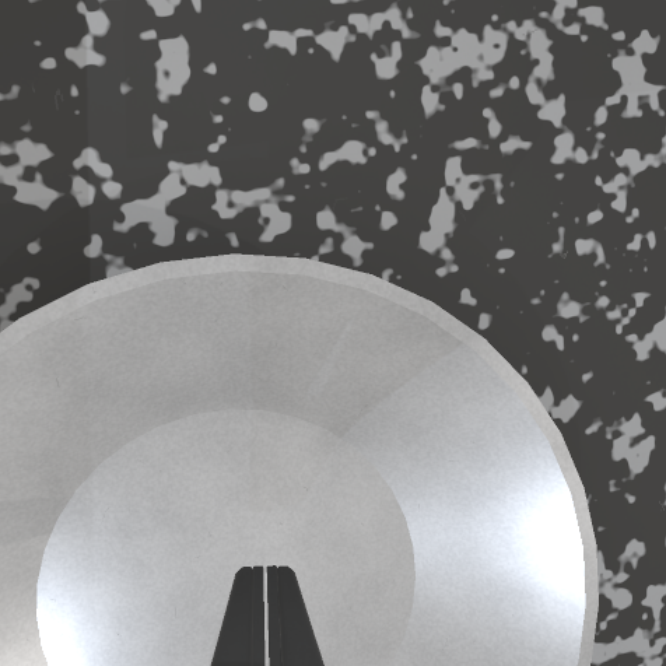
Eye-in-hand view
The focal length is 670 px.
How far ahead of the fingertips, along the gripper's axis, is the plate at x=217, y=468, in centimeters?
1.4 cm.
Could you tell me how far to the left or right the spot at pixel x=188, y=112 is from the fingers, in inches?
Estimate: 0.6 in to the left.
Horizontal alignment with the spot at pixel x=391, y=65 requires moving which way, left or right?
From what I can see, right.
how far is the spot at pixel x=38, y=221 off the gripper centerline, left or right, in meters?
Something like 0.045 m to the left.
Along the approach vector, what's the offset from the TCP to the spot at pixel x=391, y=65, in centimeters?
About 3.8 cm, forward only.
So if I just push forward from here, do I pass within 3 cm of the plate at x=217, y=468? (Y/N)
Y.
